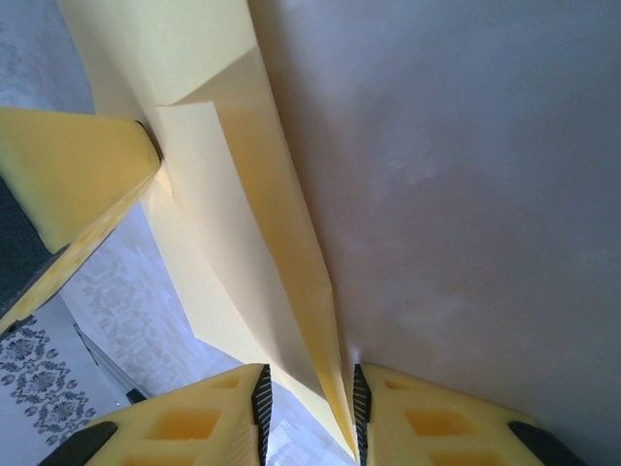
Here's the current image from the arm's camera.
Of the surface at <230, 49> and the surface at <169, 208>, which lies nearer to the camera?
the surface at <230, 49>

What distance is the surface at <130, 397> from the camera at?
about 401 mm

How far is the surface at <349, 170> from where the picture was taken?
about 67 mm

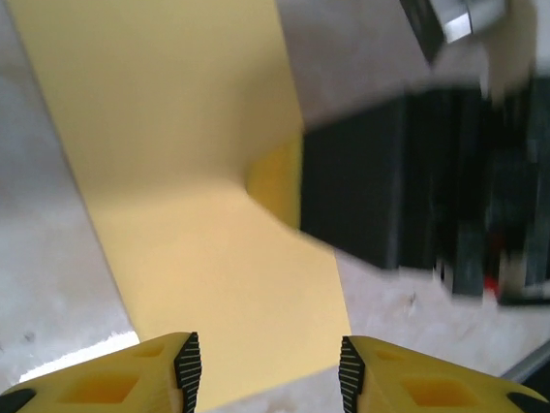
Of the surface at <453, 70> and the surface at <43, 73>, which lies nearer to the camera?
the surface at <43, 73>

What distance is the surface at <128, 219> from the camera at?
about 161 mm

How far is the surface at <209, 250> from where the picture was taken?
about 180 mm

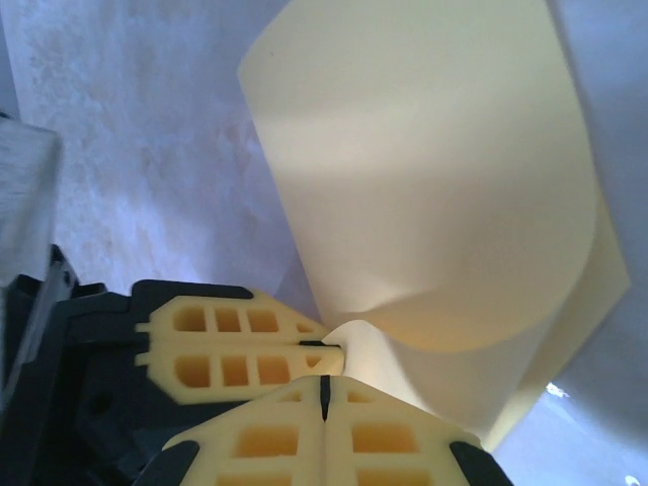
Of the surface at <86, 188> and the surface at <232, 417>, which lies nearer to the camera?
the surface at <232, 417>

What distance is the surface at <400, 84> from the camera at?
about 108 mm

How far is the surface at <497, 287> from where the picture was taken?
about 99 mm

